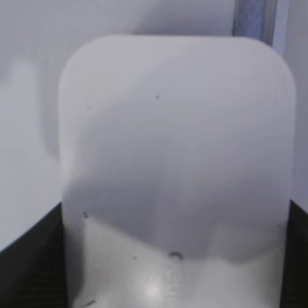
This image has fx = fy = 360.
How far is the eraser @ (175, 138) located from pixel (200, 277), in centimeters? Tell me briefly. roughly 4.1 centimeters
Work out which of the eraser @ (175, 138) and pixel (305, 39) is closer to the camera. Tell me briefly. The eraser @ (175, 138) sits closer.
For this image, determine the depth of pixel (290, 287). In centimeters, please. Tell me briefly. Around 9.6 centimeters.
depth of pixel (200, 277)
In centimeters, please. Tell me briefly. Approximately 10.4 centimeters.
